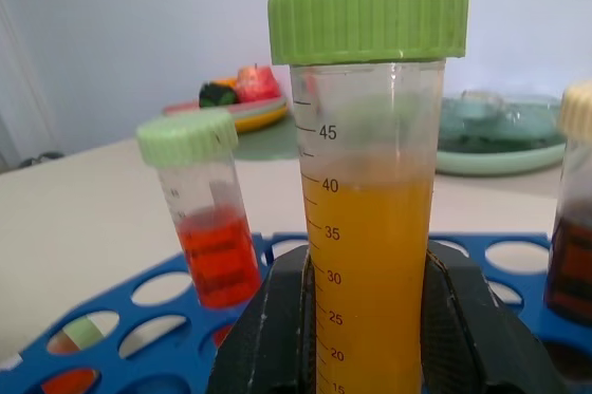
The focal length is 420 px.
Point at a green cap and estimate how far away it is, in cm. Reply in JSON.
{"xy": [324, 20], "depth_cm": 6.2}
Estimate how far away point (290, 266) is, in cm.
8.2
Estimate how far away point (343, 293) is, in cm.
8.0
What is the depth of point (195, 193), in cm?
14.9
